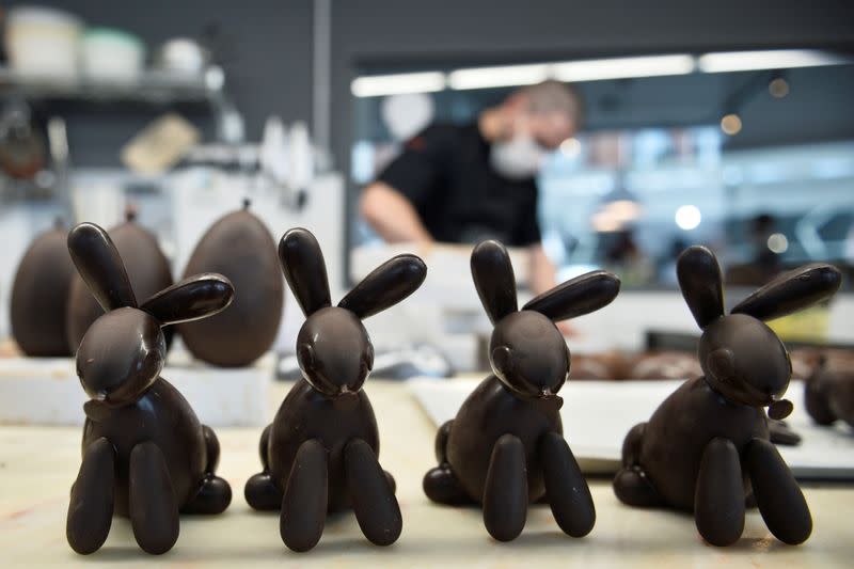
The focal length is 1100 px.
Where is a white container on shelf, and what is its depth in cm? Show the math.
Pixel: (111, 56)
Edges: (80, 48), (142, 63)
Apparent size = sqrt((142 - 80)^2 + (63 - 48)^2) = 64 px
Real size: about 18.0 cm
Distance from the camera = focal length * real size / apparent size = 1100 * 18.0 / 64 = 309.4 cm
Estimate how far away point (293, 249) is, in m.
1.121
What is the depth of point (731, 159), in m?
3.725
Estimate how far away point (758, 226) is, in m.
3.723
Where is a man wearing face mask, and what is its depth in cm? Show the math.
Pixel: (476, 177)
Edges: (380, 235), (579, 115)
Apparent size = sqrt((579 - 380)^2 + (235 - 115)^2) = 232 px
Real size: about 70.2 cm
Distance from the camera = focal length * real size / apparent size = 1100 * 70.2 / 232 = 332.8 cm
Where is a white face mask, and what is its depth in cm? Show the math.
Pixel: (517, 157)
Edges: (489, 159), (544, 156)
Apparent size = sqrt((544 - 489)^2 + (159 - 156)^2) = 55 px
Real size: about 16.8 cm
Distance from the camera = focal length * real size / apparent size = 1100 * 16.8 / 55 = 336.0 cm
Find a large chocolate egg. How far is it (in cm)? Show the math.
Pixel: (251, 291)
Edges: (230, 366), (247, 206)
Apparent size = sqrt((247 - 230)^2 + (366 - 206)^2) = 161 px
Real size: about 19.9 cm
Distance from the camera = focal length * real size / apparent size = 1100 * 19.9 / 161 = 136.0 cm
